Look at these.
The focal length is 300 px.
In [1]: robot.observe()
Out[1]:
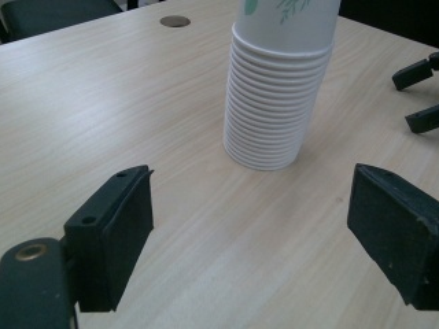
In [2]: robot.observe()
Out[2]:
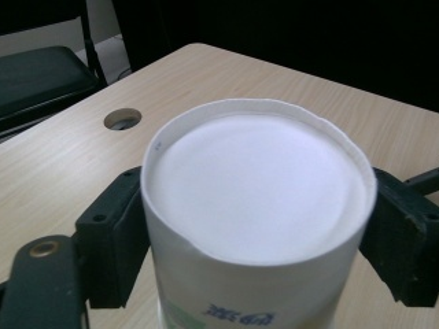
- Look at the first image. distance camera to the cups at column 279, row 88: 20.3 centimetres
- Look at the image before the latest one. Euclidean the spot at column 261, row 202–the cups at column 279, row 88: 9.1 centimetres
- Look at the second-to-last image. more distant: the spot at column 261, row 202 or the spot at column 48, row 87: The spot at column 48, row 87
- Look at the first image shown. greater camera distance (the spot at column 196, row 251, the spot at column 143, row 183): The spot at column 196, row 251
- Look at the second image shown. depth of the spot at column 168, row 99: 42.5 centimetres
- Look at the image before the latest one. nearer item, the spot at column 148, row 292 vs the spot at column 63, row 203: The spot at column 148, row 292
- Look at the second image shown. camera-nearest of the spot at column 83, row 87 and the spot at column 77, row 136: The spot at column 77, row 136
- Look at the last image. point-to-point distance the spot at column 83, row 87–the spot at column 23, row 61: 28.4 centimetres
